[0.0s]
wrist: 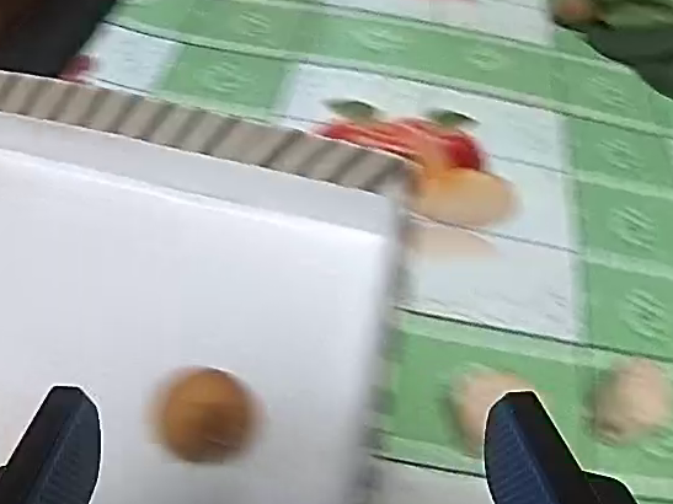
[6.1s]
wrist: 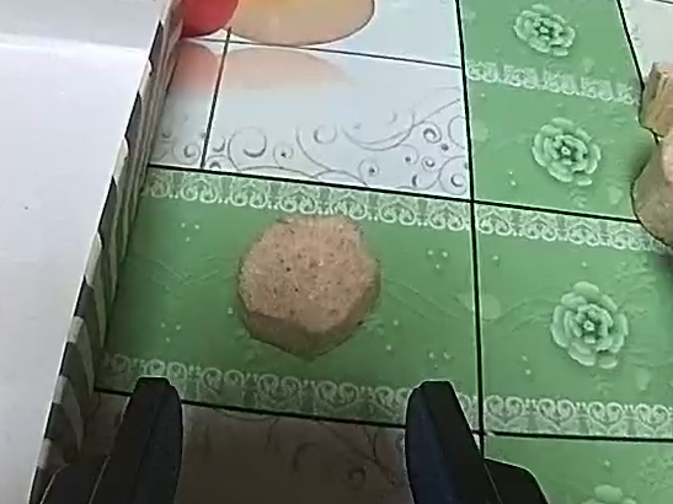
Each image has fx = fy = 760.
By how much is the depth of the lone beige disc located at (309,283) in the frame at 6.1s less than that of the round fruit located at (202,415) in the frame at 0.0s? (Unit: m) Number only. 0.047
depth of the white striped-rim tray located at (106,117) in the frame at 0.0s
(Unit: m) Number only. 0.278
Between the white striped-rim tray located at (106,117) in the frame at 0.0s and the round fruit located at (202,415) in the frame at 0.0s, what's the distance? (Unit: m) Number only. 0.126
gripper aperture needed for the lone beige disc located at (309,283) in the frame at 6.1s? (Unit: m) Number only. 0.031
